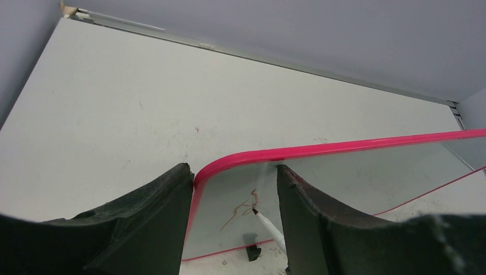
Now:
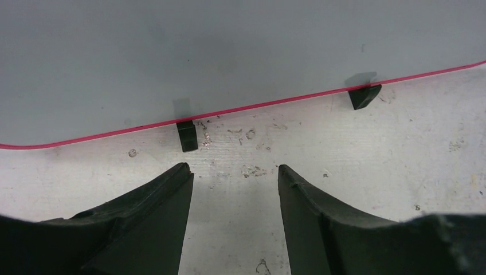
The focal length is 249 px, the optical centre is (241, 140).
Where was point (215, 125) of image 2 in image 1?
[263, 246]
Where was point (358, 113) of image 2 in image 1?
hidden
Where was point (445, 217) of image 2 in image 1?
on the gripper
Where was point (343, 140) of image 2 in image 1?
hidden
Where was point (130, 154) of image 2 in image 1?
[223, 263]
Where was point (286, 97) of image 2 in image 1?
hidden
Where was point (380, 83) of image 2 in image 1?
hidden
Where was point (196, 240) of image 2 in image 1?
out of view
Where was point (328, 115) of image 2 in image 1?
hidden
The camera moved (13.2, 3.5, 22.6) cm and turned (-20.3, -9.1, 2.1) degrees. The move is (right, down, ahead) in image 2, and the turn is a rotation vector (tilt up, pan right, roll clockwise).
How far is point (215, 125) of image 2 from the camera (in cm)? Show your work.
Same point in image 1: (263, 246)
Lens distortion: small
Without the rotation = (263, 246) rotated by (20.3, 9.1, -2.1) degrees = (303, 152)
Shift in x = 303 - 215 = 88 px
Pixels from centre = 303 - 241 = 62 px
Depth = (focal length × move right - pixels from centre × move ahead) / shift = (249 × 13.2 - 62 × 22.6) / 88 = (3286.8 - 1401.2) / 88 = 1885.6 / 88 = 21.4 cm
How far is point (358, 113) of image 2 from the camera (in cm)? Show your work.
Same point in image 1: hidden, so can't triangulate
Depth ≈ 23.5 cm
